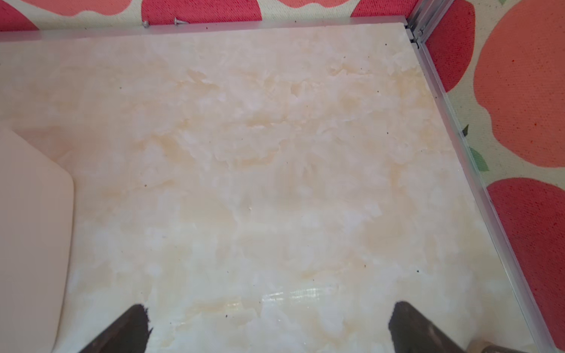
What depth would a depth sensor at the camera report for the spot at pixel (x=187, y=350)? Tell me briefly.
228 mm or so.
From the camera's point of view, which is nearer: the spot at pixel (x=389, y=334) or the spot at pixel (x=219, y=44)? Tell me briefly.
Looks like the spot at pixel (x=389, y=334).
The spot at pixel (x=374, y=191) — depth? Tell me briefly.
303 mm or so.
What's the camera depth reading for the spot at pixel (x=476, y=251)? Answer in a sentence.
That's 291 mm.
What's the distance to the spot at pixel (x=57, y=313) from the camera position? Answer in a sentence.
The camera is 221 mm from the spot at pixel (x=57, y=313).
